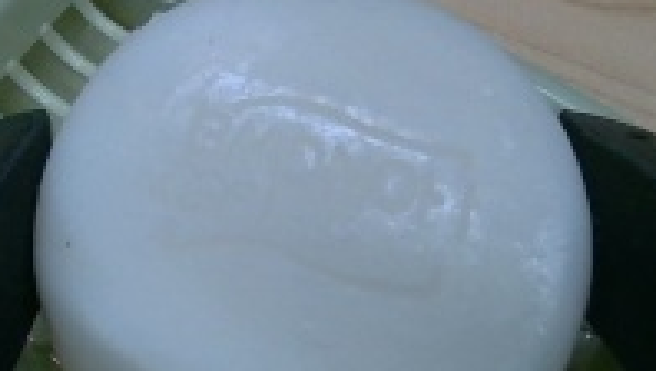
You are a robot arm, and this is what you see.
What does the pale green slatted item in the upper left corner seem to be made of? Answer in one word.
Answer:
Plastic
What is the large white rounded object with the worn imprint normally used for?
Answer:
Washing hands or body
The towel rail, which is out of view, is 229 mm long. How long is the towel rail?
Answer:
229 mm
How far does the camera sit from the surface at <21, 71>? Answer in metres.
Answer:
about 0.119 meters
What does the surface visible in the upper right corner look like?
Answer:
Light wood-like surface
